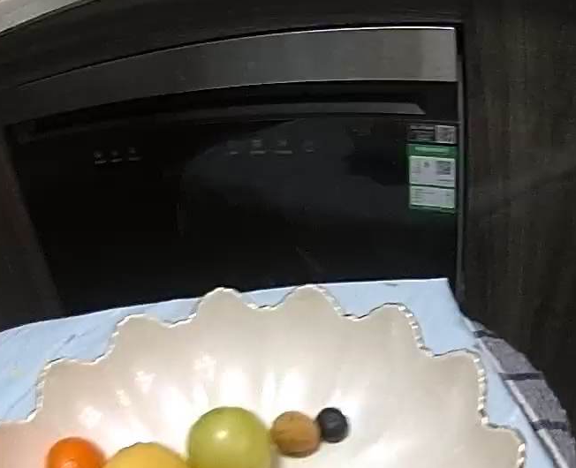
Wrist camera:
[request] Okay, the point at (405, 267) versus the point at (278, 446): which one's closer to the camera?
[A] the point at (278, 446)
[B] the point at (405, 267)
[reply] [A]
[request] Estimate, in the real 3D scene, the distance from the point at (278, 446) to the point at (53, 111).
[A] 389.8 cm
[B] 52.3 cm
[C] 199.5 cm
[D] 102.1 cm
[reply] [B]
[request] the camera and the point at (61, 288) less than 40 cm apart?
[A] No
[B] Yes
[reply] [A]
